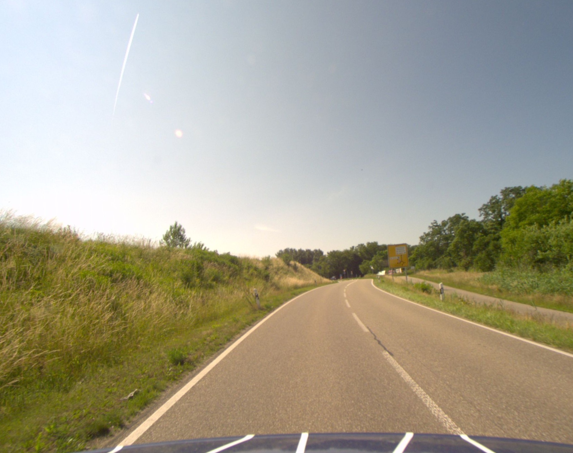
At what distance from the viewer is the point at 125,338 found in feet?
24.6

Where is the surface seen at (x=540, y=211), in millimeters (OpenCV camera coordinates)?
(31129, -1737, 36819)

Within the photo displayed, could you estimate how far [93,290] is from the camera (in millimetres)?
8802

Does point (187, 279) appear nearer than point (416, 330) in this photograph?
No

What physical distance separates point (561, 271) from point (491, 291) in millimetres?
5274

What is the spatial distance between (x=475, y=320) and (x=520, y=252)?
24.1 meters

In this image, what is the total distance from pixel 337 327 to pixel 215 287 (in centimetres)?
1203

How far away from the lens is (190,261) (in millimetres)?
20164

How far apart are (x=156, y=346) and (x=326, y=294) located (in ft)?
46.5

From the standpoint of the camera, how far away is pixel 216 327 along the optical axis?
33.1 ft

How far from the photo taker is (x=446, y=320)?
8.66 m

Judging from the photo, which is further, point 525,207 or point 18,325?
point 525,207

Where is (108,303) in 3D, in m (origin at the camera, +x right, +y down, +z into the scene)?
(-5.09, 2.24, 8.98)

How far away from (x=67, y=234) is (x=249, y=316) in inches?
305

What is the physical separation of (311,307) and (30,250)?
11.1m

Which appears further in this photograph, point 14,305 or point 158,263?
point 158,263

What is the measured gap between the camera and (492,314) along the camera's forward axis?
28.0ft

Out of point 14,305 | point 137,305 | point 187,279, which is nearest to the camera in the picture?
point 14,305

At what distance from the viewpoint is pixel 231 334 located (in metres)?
8.27

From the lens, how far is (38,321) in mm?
5967

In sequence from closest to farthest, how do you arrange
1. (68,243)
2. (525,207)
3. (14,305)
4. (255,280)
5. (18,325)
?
(18,325) → (14,305) → (68,243) → (255,280) → (525,207)

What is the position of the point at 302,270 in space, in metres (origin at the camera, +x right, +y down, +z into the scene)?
(3.03, 8.16, 55.14)

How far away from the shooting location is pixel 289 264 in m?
50.9
